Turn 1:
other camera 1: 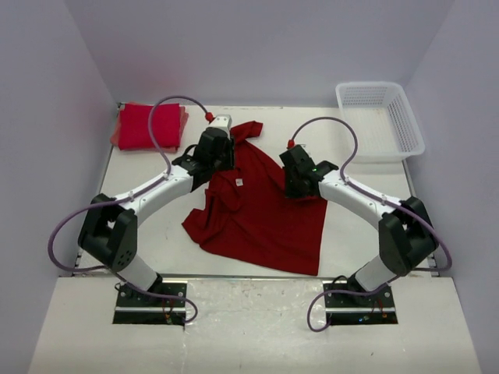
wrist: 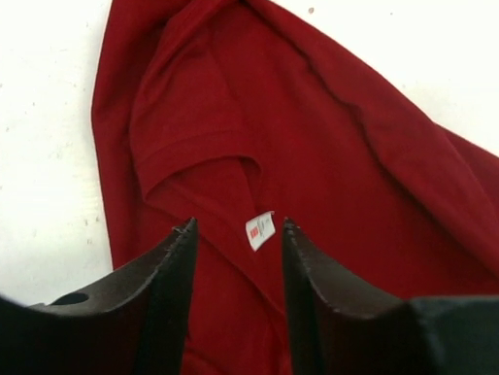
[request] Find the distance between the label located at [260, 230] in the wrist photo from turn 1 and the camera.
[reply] 28.1 centimetres
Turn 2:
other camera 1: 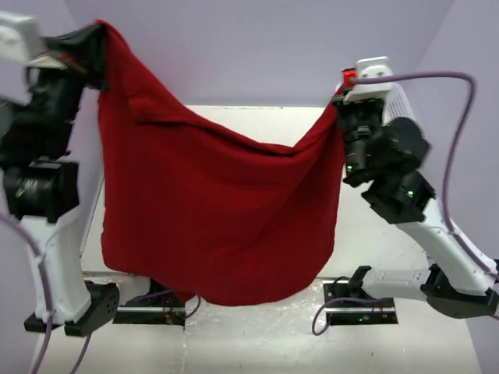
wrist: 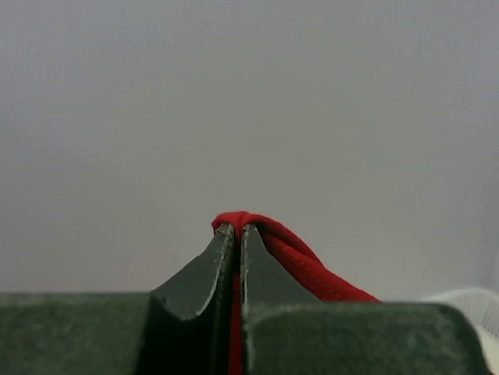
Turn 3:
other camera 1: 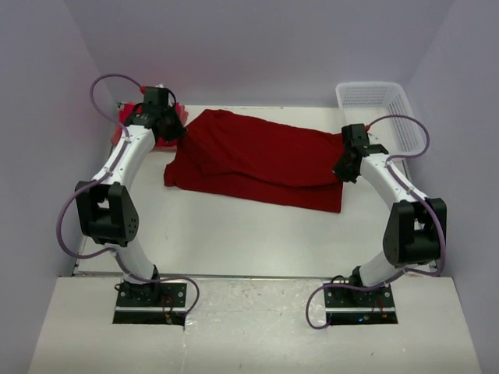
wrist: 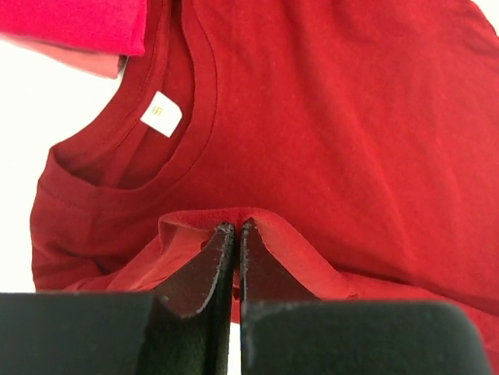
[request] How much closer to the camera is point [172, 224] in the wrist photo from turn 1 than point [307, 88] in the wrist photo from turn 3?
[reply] 5.6 centimetres
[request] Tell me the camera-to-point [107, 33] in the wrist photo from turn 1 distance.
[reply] 24.4 centimetres
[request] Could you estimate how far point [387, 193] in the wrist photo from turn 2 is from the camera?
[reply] 82.1 centimetres
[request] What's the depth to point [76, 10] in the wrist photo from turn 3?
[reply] 22.2 centimetres
